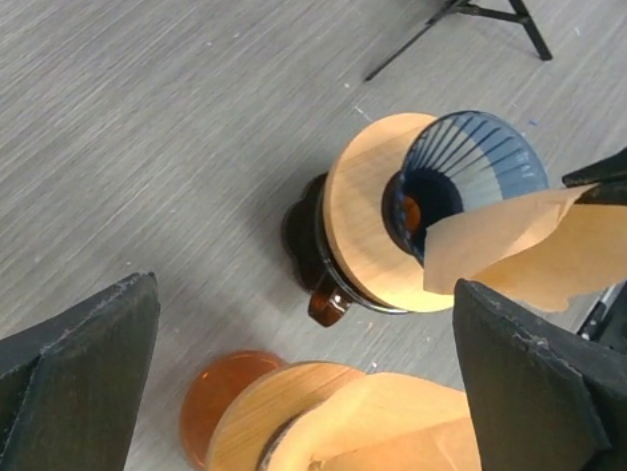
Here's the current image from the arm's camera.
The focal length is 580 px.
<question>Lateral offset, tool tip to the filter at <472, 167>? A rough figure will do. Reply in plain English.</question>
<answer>Roughly 10cm to the right for the filter at <472, 167>.</answer>
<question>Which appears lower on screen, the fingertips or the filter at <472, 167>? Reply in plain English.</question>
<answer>The fingertips are lower in the image.</answer>
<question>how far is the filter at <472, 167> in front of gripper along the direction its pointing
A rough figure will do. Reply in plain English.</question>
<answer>That'd be 16cm.</answer>
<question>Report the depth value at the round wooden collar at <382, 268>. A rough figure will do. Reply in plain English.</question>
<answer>It's 33cm away.</answer>
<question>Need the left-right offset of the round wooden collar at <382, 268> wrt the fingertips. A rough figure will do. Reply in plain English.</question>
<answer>It comes to 4cm to the right.</answer>
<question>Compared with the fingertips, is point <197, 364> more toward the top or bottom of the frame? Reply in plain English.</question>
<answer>Point <197, 364> is closer to the bottom edge than the fingertips.</answer>
